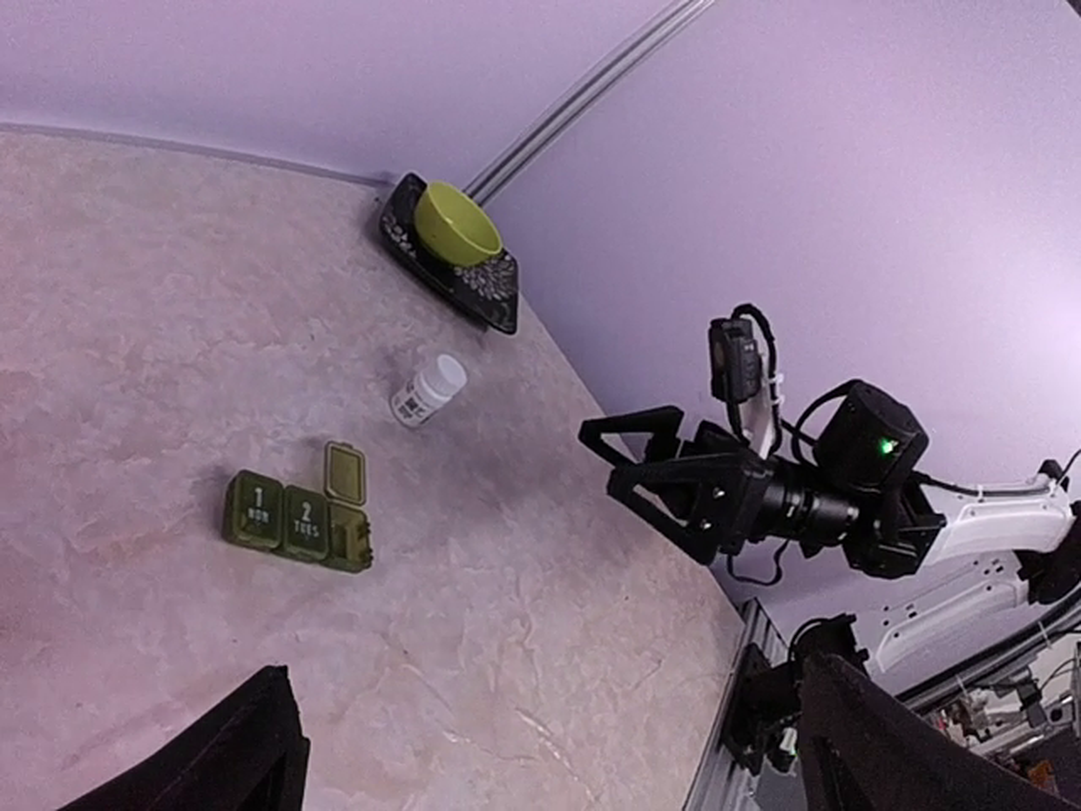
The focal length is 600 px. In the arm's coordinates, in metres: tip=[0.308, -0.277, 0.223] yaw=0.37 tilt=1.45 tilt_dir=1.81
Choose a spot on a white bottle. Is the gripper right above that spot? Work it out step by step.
White bottle: pixel (426, 389)
Going straight down, the gripper lands: below the picture
Offset right in the picture ≈ 0.049 m
Offset up in the picture ≈ 0.319 m
Picture right, in the arm's axes = (cos(yaw), sin(yaw)) = (cos(0.37), sin(0.37)) = (0.932, 0.362)
Picture up, in the arm's axes = (-sin(yaw), cos(yaw)) = (-0.362, 0.932)
Move = offset right * picture right + offset up * picture up = 0.049 * (0.932, 0.362) + 0.319 * (-0.362, 0.932) = (-0.070, 0.315) m
Goal = tip + move = (0.308, -0.277) + (-0.070, 0.315) = (0.238, 0.038) m
Length of the move = sqrt((-0.070)^2 + 0.315^2) = 0.323 m
Lined up (within 0.02 m)? 0.323 >= 0.02, so no
